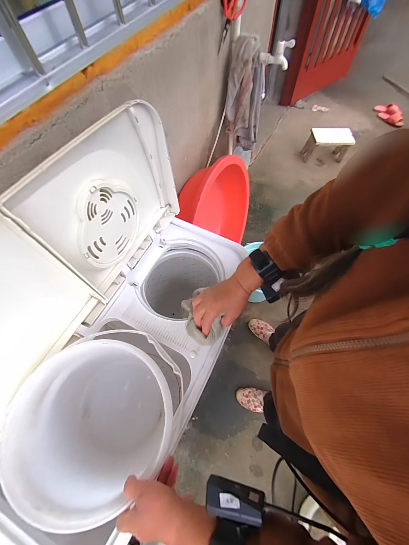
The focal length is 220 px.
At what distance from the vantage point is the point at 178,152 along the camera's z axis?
0.899 m

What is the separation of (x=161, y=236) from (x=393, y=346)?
542 millimetres

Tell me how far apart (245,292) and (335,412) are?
25.9 centimetres

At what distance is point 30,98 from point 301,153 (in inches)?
85.29

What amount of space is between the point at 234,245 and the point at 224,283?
158 mm

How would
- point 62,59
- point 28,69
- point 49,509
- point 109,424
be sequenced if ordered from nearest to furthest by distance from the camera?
point 49,509 < point 28,69 < point 62,59 < point 109,424

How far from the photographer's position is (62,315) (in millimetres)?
561

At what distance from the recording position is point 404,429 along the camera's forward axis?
0.511 ft

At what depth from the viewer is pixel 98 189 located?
369 mm

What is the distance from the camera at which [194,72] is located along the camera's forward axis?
0.808 metres

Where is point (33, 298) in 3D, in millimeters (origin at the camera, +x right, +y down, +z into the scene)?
(-403, 62, 510)

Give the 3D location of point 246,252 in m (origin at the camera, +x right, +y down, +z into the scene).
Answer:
(0.109, -0.052, 0.606)

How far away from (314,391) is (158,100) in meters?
0.839

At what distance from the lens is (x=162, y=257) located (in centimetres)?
65.4

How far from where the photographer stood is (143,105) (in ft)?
1.219

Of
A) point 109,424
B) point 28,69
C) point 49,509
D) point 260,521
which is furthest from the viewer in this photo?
point 109,424

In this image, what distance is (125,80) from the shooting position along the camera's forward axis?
0.551 m

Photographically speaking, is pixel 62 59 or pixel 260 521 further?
pixel 62 59

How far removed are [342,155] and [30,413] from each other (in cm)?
253.5

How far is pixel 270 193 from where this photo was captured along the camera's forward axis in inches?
71.66

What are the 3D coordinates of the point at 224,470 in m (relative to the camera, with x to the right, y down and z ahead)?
(0.085, 0.874, 0.960)

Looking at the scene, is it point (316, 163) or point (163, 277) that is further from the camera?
point (316, 163)

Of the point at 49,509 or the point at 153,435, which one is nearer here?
the point at 49,509
